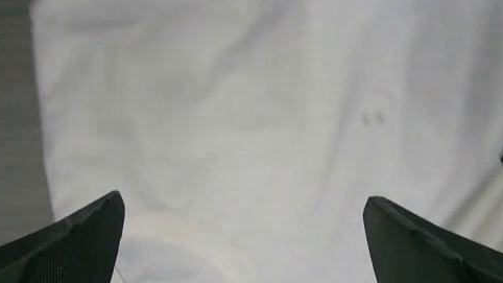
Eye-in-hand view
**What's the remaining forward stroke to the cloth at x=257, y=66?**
For the fingertips to be even with the cloth at x=257, y=66, the arm must advance 15.2 cm.

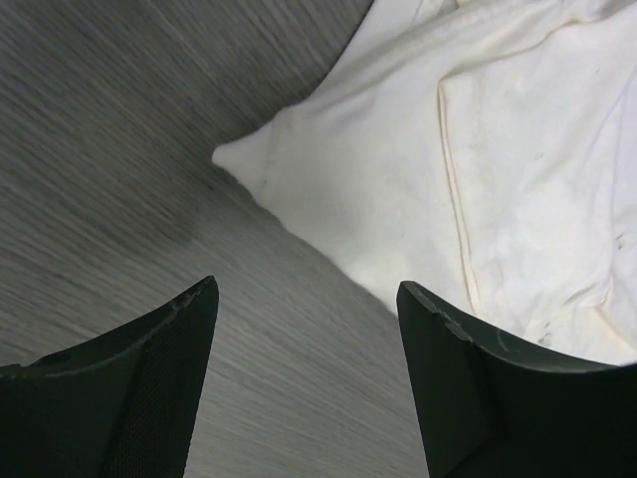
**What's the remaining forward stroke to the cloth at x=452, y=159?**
For the fingertips to be even with the cloth at x=452, y=159, the arm must advance 7.9 cm.

